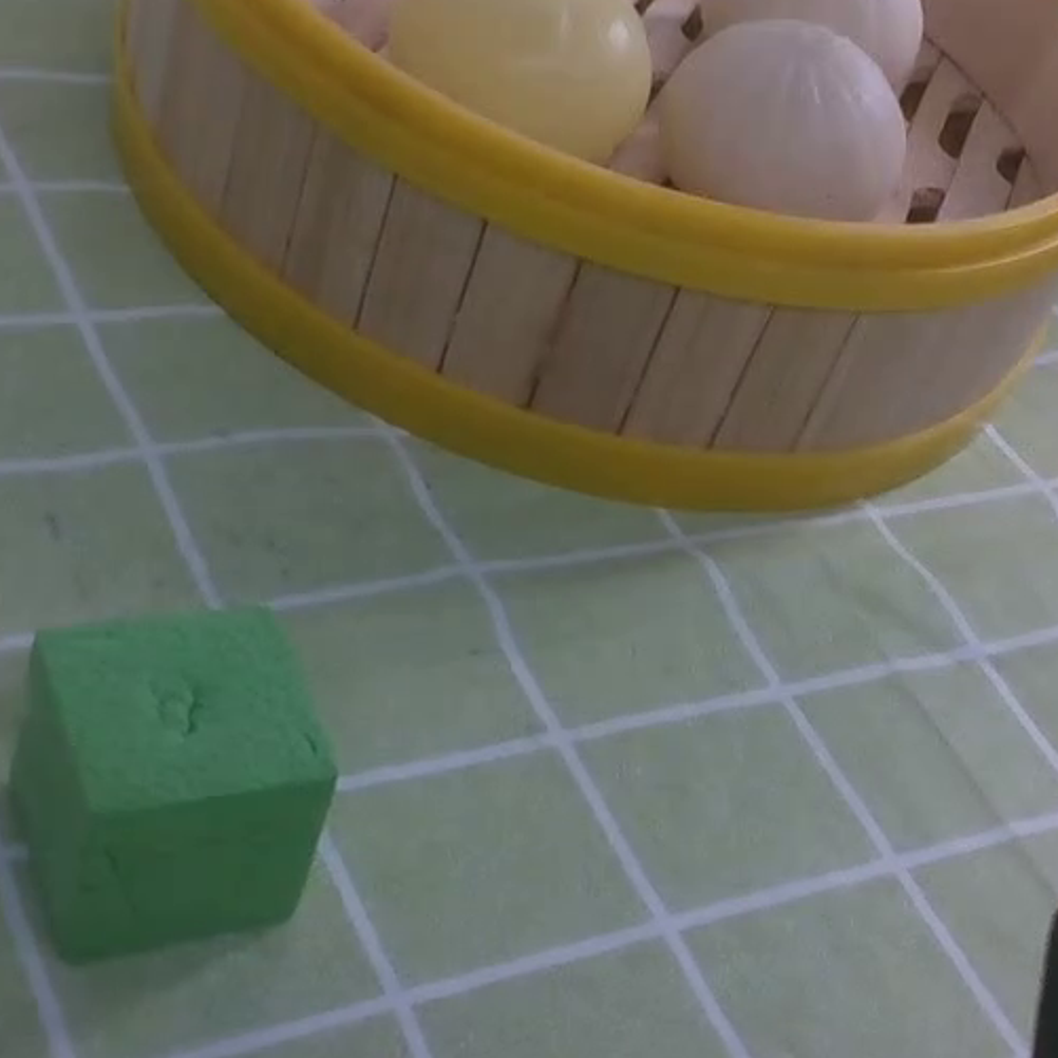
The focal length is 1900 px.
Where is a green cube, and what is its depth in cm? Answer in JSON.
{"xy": [178, 771], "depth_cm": 25.7}
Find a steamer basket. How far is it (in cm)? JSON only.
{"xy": [674, 349], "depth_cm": 35.3}
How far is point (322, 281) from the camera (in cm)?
36.5
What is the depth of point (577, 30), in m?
0.386
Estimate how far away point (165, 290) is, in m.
0.382
